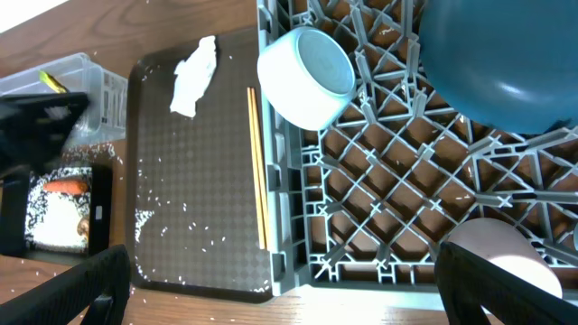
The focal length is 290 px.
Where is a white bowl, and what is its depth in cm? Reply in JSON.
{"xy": [305, 75], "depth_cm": 29.1}
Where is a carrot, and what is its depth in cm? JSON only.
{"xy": [70, 186], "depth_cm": 54.4}
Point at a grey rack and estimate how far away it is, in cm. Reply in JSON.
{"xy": [398, 103], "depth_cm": 36.2}
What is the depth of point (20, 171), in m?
0.293
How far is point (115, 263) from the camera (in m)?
0.080
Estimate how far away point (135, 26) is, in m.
0.565
